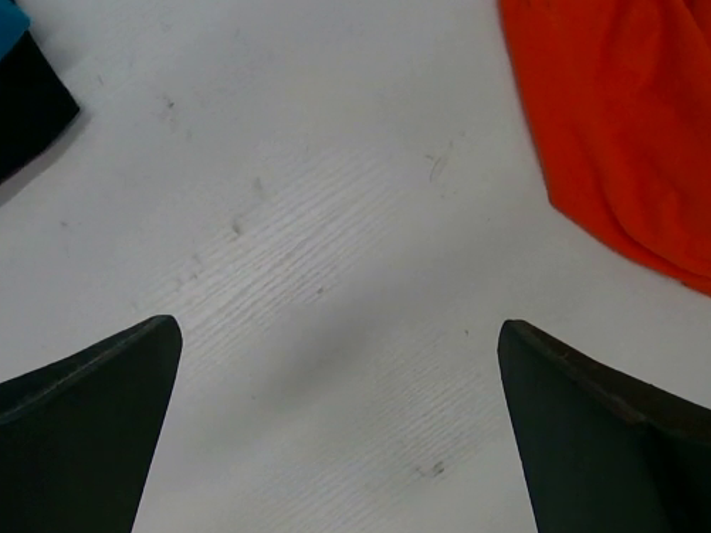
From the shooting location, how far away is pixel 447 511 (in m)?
0.34

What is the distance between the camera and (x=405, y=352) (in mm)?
337

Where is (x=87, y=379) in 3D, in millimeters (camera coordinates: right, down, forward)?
(-49, 21, 101)

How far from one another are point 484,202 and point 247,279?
0.15 metres

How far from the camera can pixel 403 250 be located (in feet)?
1.11

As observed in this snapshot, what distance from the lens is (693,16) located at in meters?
0.34

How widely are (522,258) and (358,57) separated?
160 millimetres

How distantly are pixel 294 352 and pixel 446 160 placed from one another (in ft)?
0.49

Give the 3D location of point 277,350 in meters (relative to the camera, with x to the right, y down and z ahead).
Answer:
(-0.047, 0.051, 0.333)

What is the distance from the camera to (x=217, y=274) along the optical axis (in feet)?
1.09

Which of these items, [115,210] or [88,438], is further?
[115,210]

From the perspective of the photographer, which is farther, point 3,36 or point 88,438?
point 3,36

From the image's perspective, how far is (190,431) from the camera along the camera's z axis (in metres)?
0.33

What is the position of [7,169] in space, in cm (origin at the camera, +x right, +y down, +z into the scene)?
(-19.3, -5.4, 30.6)

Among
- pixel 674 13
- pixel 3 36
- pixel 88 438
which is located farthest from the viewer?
pixel 674 13

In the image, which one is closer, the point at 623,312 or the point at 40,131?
the point at 40,131

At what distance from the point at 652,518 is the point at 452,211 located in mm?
277

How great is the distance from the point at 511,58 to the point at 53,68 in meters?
0.28

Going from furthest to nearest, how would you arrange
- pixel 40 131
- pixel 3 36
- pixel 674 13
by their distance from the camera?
pixel 674 13
pixel 40 131
pixel 3 36

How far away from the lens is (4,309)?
12.77 inches

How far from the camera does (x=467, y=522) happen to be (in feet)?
1.10

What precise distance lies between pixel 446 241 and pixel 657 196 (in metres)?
0.13

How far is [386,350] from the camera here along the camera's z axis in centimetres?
33.6
